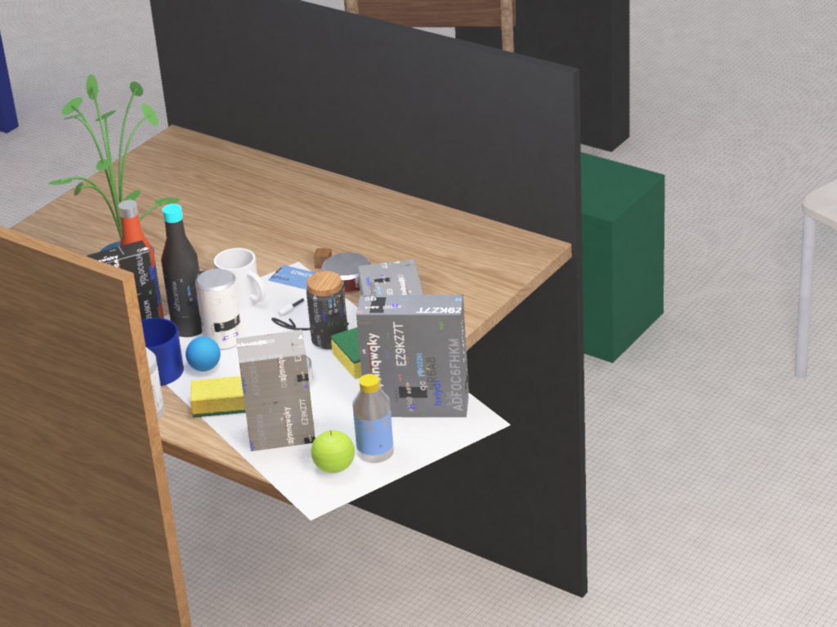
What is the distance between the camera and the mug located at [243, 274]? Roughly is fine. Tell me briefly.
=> The camera is separated from the mug located at [243, 274] by 3.3m.
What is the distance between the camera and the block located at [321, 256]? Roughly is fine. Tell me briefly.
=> The camera is separated from the block located at [321, 256] by 3.4m.
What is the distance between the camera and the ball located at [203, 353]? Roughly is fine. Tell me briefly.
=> The camera is separated from the ball located at [203, 353] by 3.2m.
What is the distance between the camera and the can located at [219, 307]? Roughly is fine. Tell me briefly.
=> The camera is separated from the can located at [219, 307] by 3.2m.
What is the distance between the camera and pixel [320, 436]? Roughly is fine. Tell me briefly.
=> The camera is separated from pixel [320, 436] by 2.9m.
